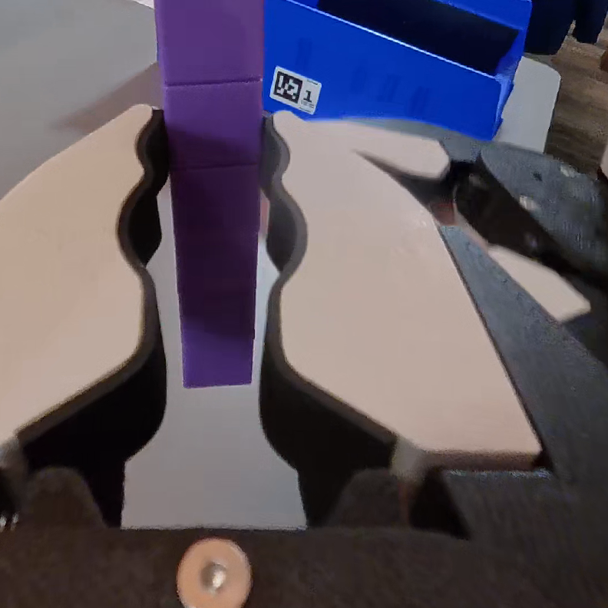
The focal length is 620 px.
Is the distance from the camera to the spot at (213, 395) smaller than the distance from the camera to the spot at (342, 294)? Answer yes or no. No
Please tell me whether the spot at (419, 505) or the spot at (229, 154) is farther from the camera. The spot at (229, 154)
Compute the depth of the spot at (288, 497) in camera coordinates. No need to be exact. 30 cm
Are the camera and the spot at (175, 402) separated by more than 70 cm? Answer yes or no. No
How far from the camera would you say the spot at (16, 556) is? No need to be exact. 6 cm
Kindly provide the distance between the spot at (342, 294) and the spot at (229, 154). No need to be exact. 5 cm
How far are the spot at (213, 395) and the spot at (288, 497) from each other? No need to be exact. 6 cm
